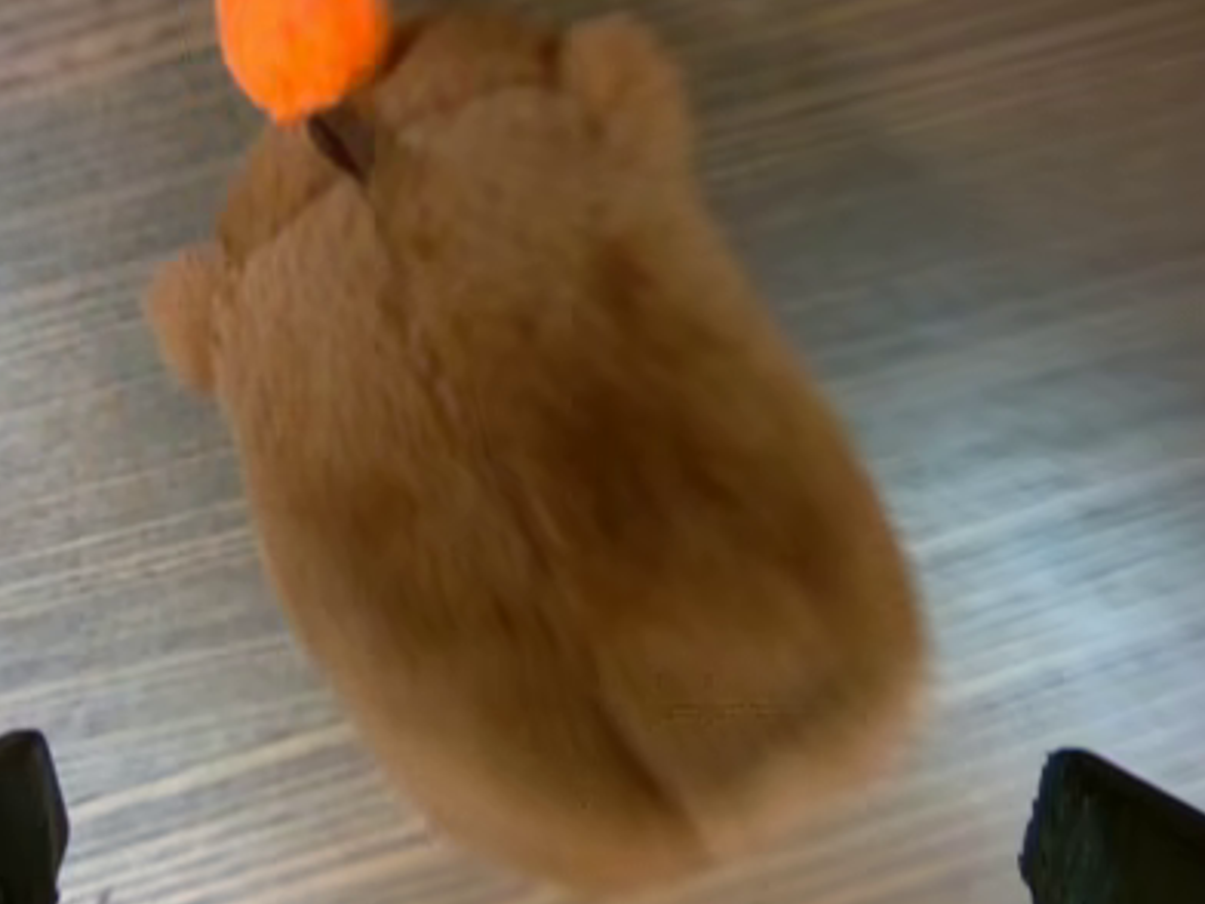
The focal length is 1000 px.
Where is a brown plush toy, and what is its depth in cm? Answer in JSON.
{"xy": [582, 555], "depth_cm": 9.8}
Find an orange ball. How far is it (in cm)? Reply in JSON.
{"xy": [302, 4], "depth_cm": 11.6}
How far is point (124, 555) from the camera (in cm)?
18.0
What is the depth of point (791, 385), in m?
0.12
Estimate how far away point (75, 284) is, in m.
0.17
